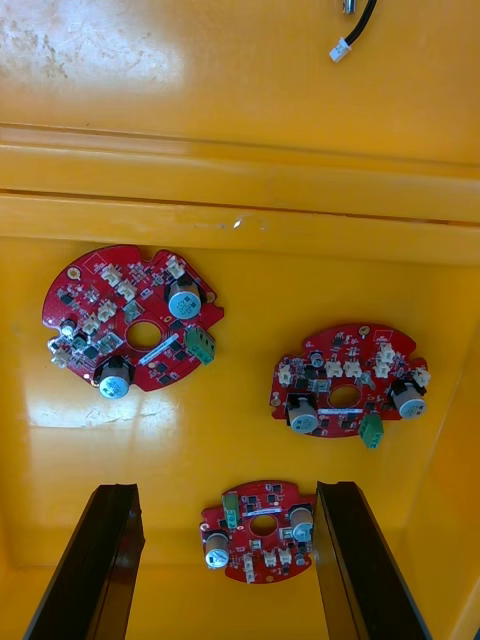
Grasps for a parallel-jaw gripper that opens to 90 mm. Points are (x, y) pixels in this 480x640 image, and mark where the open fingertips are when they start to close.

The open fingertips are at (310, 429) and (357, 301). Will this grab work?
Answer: Yes

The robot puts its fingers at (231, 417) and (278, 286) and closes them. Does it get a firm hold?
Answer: No

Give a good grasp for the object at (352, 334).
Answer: [[283, 427], [353, 305]]

